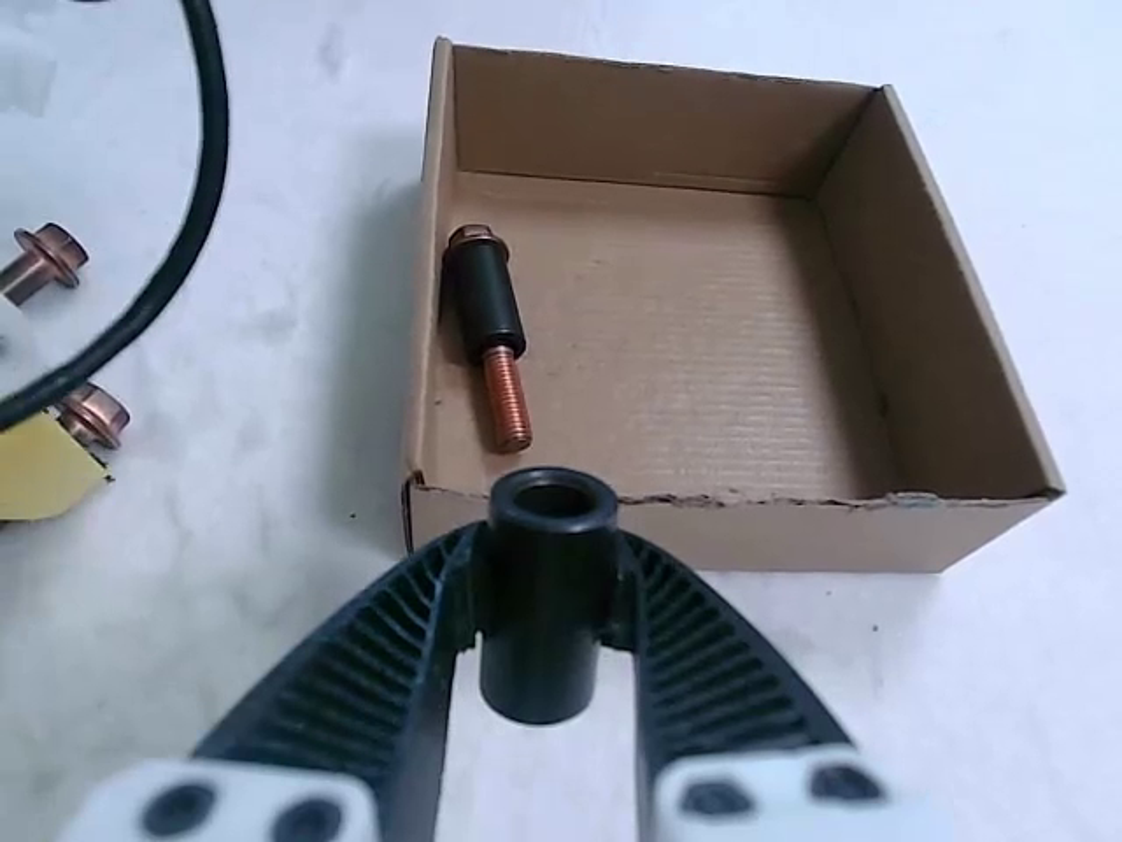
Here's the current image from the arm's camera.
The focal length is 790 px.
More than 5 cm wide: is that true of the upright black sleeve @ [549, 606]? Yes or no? no
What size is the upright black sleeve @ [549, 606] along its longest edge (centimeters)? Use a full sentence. The object referred to as the upright black sleeve @ [549, 606] is roughly 4.4 cm long.
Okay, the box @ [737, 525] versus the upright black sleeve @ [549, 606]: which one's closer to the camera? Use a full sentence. Out of the box @ [737, 525] and the upright black sleeve @ [549, 606], closest to the camera is the upright black sleeve.
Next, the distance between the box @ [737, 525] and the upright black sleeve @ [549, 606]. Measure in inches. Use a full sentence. The actual distance between the box @ [737, 525] and the upright black sleeve @ [549, 606] is close to 3.3 in.
